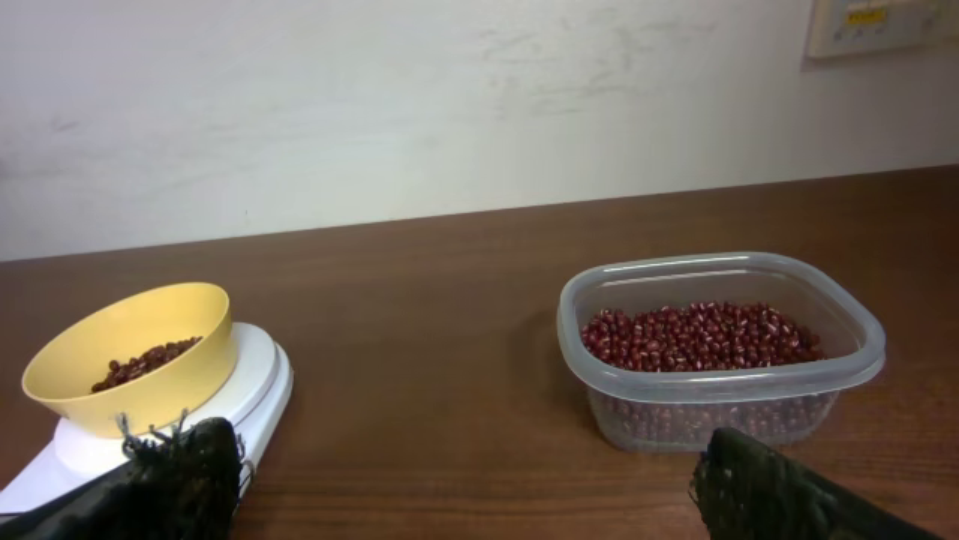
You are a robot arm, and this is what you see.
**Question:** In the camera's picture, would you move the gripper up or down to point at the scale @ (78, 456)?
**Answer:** Down

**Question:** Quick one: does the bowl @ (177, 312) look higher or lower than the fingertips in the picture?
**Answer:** Higher

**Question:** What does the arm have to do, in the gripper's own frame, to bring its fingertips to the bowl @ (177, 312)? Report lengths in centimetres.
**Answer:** Left: 22.7 centimetres, down: 11.1 centimetres and forward: 24.6 centimetres

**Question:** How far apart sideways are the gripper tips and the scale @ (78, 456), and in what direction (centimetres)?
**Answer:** Left: 24.5 centimetres

